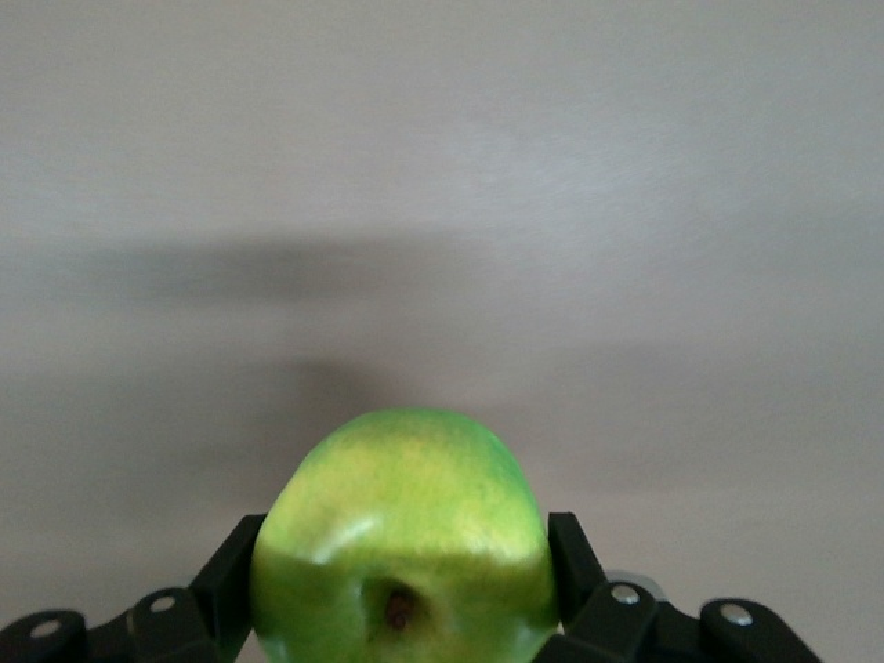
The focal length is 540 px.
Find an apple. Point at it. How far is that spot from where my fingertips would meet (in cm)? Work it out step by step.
Where the fingertips would meet: at (410, 528), depth ≈ 16.4 cm
Apple: at (404, 549), depth ≈ 12.2 cm
Ahead = object depth - fingertip depth = 12.2 - 16.4 = -4.2 cm
Right of the fingertips ≈ 0.1 cm
Down from the fingertips ≈ -1.1 cm
Total distance = √(ahead² + right² + down²) = √((-4.2)² + 0.1² + (-1.1)²) = 4.3 cm
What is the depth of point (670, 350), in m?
0.266
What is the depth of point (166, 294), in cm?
25.3
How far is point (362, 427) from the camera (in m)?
0.145
